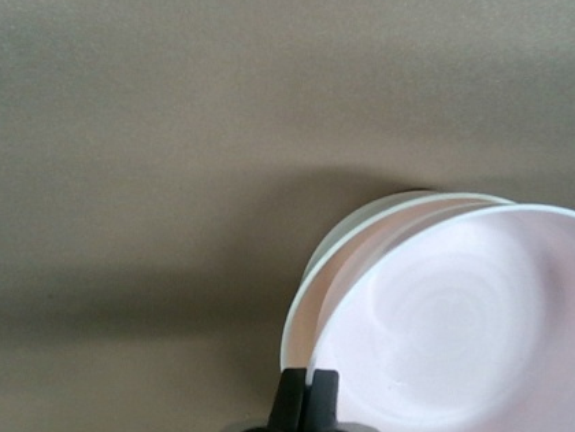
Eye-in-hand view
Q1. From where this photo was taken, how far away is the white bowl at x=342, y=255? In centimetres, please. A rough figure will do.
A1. Maybe 19 centimetres.

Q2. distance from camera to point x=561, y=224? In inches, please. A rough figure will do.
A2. 7 inches.

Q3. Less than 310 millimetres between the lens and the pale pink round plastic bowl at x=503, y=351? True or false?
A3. True

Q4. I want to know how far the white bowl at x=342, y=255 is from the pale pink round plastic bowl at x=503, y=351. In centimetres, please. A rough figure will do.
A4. Straight line: 8 centimetres.

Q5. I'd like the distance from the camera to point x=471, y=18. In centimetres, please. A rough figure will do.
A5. Its depth is about 19 centimetres.

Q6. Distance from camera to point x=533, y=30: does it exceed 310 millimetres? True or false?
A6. False

